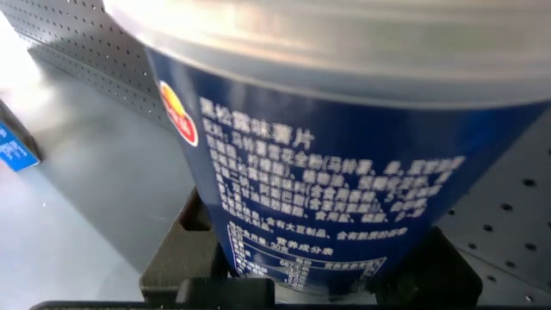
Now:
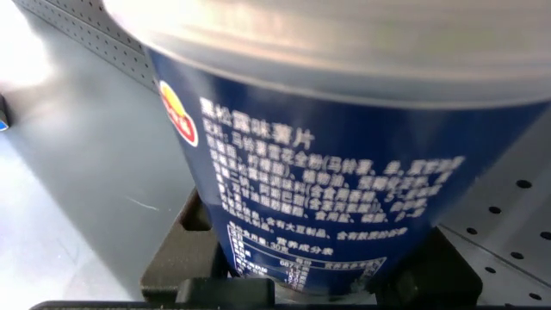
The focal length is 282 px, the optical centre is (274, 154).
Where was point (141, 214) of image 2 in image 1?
[156, 226]
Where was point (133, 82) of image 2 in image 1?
[142, 118]
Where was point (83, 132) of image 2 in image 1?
[101, 163]
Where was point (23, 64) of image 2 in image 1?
[45, 108]
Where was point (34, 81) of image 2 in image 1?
[56, 122]
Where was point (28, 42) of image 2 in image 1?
[48, 89]
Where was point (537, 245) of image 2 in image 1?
[449, 220]
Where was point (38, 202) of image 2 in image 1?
[70, 222]
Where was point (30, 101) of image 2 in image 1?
[54, 139]
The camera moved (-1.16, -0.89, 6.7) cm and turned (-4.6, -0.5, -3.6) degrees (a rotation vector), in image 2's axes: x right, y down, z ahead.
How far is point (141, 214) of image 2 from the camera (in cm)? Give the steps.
Match in image 1: (156, 226)
Lens distortion: small
Without the rotation = (156, 226) rotated by (4.6, 0.5, 3.6) degrees = (157, 195)
Disparity in y = 195 - 214 = -19 px
Pixels from centre = 195 - 154 = 41 px
Depth = (focal length * move down - pixels from centre * move ahead) / disparity = (282 * (-0.89) - 41 * 6.7) / (-19) = (-250.98 - 274.7) / (-19) = -525.68 / (-19) = 27.7 cm
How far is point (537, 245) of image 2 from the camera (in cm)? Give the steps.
Match in image 1: (449, 220)
Lens distortion: small
Without the rotation = (449, 220) rotated by (4.6, 0.5, 3.6) degrees = (446, 208)
Disparity in x = 446 - 537 = -91 px
Pixels from centre = 446 - 274 = 172 px
Depth = (focal length * move right - pixels from centre * move ahead) / disparity = (282 * (-1.16) - 172 * 6.7) / (-91) = (-327.12 - 1152.4) / (-91) = -1479.52 / (-91) = 16.3 cm
